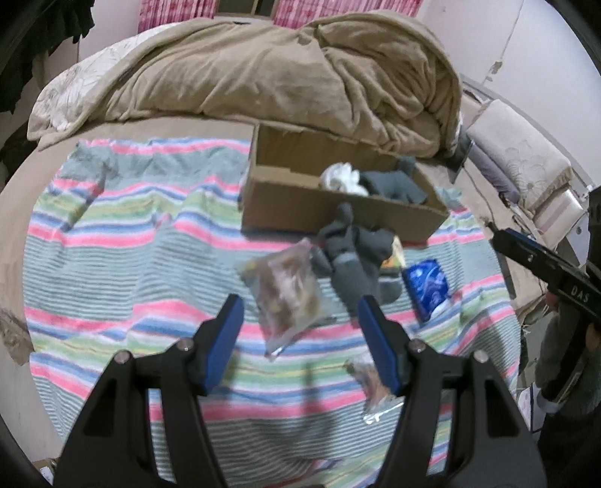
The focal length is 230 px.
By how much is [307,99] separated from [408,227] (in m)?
0.35

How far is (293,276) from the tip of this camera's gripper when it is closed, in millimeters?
59

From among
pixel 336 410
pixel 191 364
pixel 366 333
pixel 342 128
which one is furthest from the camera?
pixel 342 128

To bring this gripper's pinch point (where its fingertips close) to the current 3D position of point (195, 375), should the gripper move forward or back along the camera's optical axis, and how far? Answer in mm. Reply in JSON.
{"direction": "back", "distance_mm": 68}

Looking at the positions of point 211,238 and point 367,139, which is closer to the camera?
point 211,238

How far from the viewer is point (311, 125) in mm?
471

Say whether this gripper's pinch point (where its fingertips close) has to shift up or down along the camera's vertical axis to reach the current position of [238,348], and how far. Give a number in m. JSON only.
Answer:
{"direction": "down", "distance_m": 0.053}

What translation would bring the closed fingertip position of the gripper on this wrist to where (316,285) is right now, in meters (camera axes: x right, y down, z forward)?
(0.016, 0.002, 0.065)

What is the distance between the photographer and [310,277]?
0.640ft

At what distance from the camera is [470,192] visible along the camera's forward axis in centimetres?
62.5

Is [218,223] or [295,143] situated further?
[295,143]

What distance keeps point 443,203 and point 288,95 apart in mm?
365

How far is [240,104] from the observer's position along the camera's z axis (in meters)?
0.41

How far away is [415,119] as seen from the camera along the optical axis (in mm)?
511

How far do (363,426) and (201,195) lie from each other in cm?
30.3

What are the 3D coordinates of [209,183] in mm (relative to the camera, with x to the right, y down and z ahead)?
(-105, -70, 252)

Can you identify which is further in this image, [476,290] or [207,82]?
[207,82]

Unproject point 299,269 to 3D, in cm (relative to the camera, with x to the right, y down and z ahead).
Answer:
(0.1, 2.3, 19.4)

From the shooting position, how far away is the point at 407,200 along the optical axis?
0.30m

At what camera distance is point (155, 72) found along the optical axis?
0.32m

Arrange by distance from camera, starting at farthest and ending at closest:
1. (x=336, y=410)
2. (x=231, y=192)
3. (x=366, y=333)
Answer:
(x=231, y=192), (x=336, y=410), (x=366, y=333)

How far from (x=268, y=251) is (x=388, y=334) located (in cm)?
16.6

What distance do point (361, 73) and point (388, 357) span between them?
56.4cm

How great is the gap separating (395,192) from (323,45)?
503 millimetres

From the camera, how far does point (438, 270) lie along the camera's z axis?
0.26 metres

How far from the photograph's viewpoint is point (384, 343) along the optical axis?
79 mm

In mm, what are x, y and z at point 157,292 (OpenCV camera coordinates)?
(-107, 38, 148)
